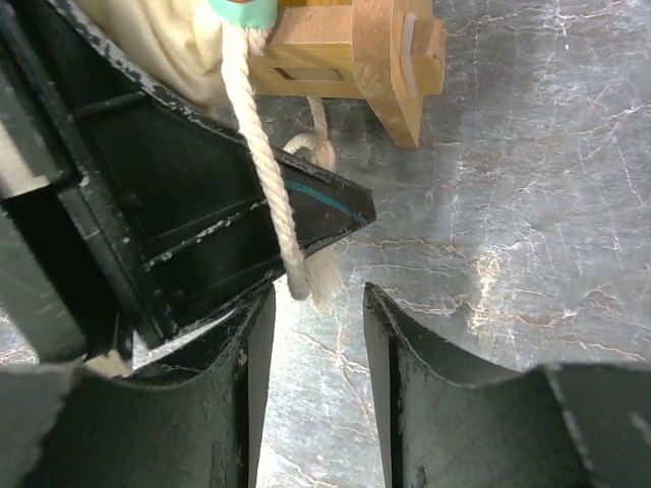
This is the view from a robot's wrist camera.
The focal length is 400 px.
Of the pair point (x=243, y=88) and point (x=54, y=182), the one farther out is point (x=243, y=88).
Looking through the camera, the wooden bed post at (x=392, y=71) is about 9.7cm away.
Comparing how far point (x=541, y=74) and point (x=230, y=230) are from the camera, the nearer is point (x=230, y=230).
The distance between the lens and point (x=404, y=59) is 10.5cm.
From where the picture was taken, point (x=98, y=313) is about 9.6cm away.
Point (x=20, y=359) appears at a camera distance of 28.2cm.
